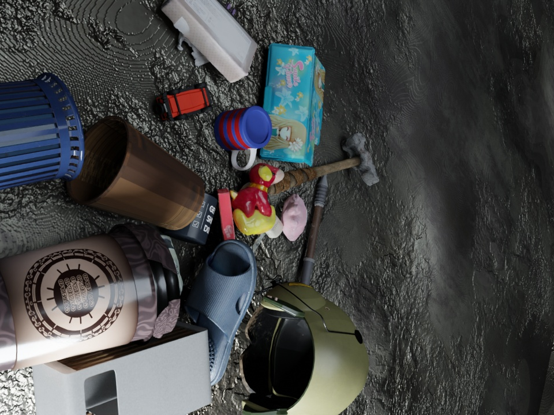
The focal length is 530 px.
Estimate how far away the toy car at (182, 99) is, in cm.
88.2
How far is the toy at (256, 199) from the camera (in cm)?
97.6
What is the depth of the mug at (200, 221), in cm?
89.5
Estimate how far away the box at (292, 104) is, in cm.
105.8
